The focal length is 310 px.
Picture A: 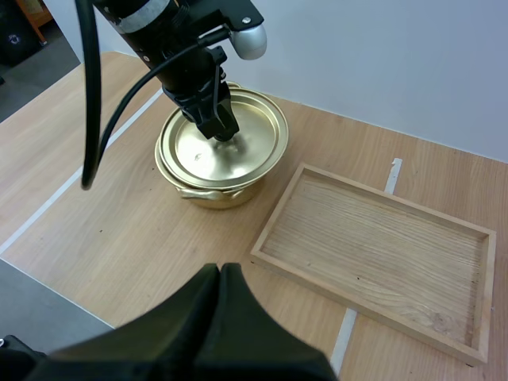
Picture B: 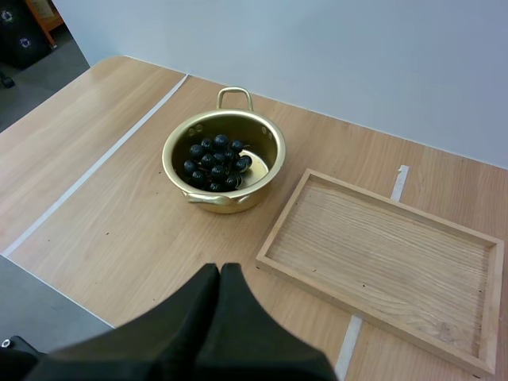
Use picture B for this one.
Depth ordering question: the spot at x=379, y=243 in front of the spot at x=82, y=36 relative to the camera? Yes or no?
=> Yes
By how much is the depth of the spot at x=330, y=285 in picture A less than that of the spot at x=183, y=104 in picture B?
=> 9.4 inches
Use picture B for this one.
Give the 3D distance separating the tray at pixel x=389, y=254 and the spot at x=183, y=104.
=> 17.5 inches
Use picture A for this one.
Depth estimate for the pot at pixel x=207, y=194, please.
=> 14.3 inches
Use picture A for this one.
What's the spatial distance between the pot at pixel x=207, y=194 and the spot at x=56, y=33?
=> 95.0 inches
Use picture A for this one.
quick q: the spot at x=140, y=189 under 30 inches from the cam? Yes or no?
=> Yes
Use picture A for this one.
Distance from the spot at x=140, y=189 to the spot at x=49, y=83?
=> 69.6 inches
